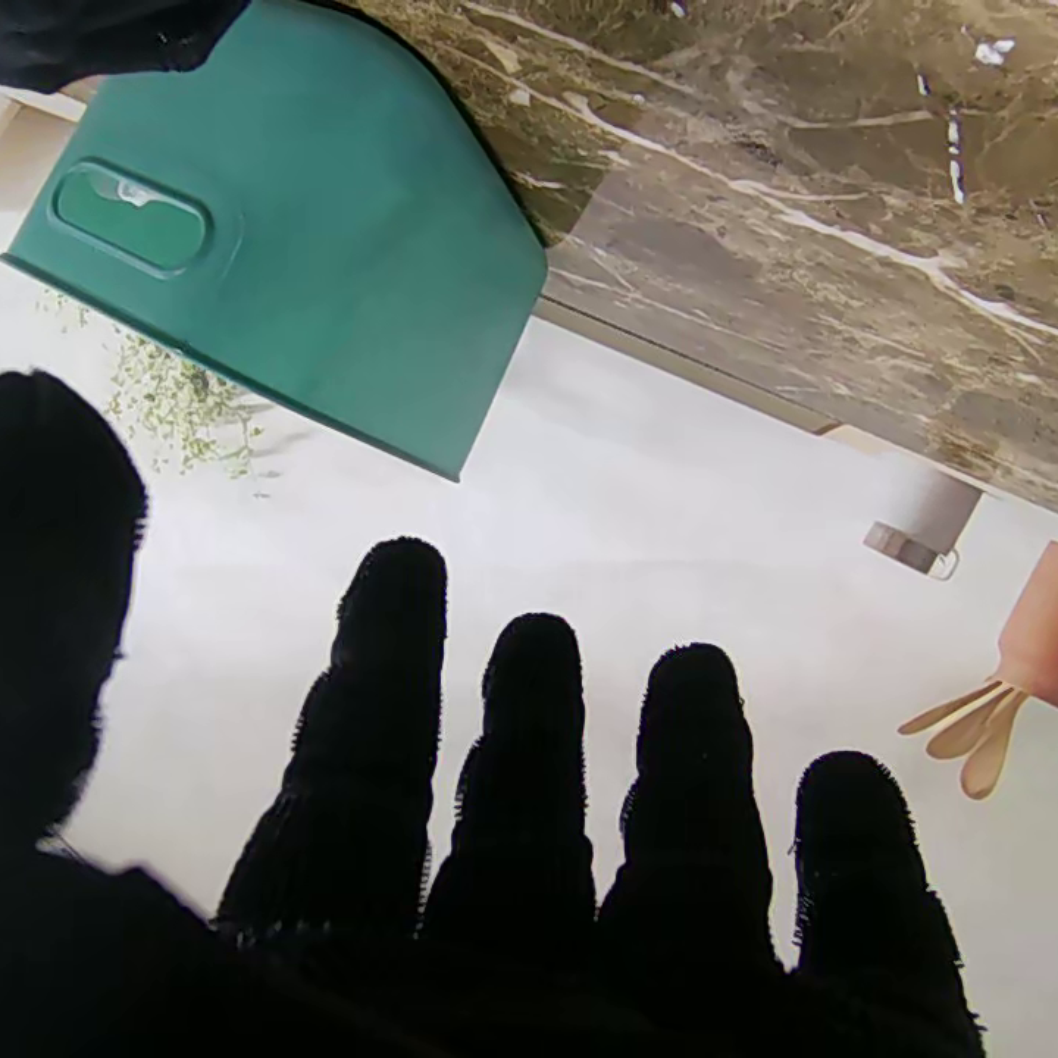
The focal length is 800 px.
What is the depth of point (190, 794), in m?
0.718
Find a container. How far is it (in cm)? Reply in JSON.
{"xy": [334, 250], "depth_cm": 31.1}
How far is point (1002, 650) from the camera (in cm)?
54.0
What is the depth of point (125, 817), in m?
0.735
